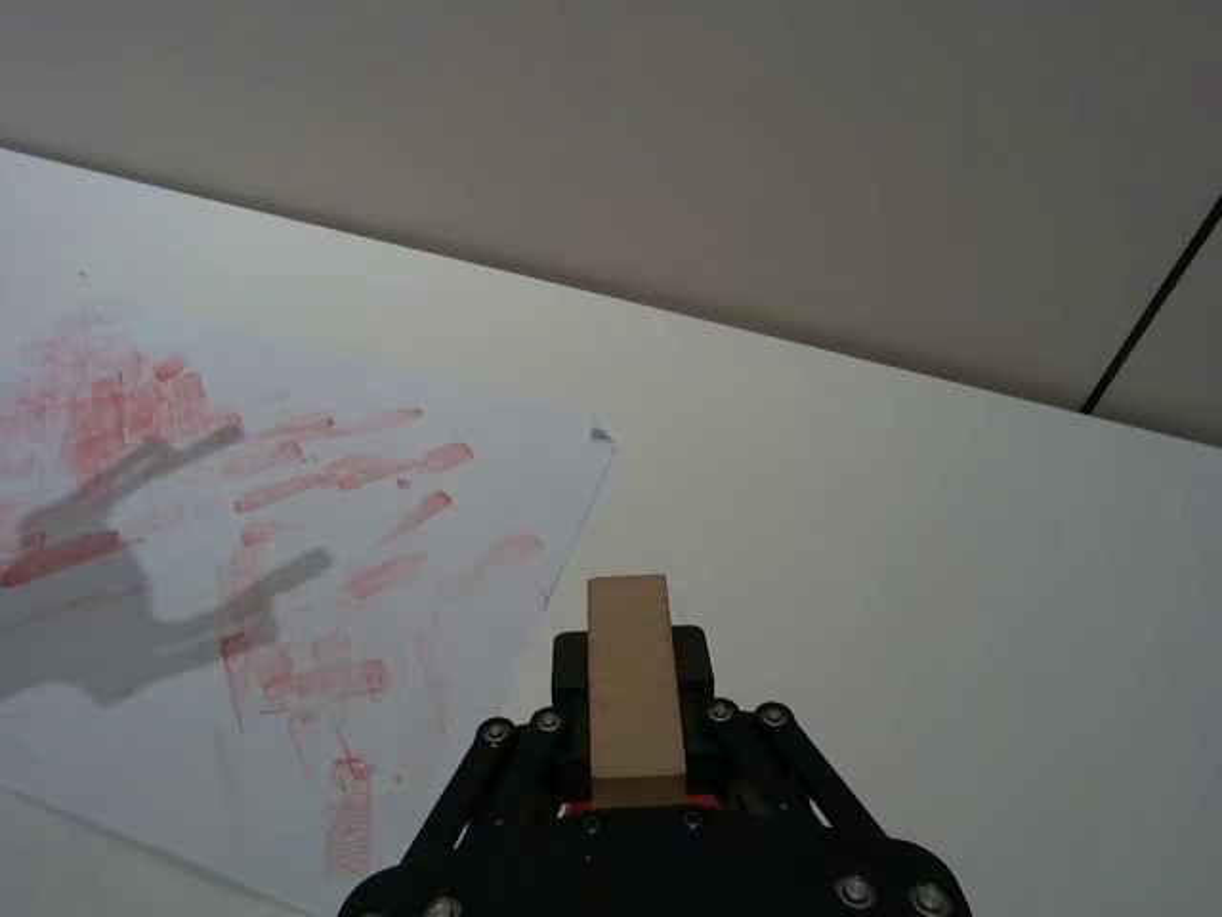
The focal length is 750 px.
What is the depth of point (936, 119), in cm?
30.4
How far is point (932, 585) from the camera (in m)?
0.287
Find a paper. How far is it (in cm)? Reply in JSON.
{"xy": [251, 554], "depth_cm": 28.8}
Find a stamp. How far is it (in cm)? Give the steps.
Pixel: (631, 660)
Edges: (588, 692), (677, 688)
Apparent size = sqrt((677 - 588)^2 + (692 - 688)^2) = 89 px
True size: about 1.7 cm
Depth = focal length * true size / apparent size = 750 * 1.7 / 89 = 14.3 cm
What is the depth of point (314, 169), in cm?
42.6
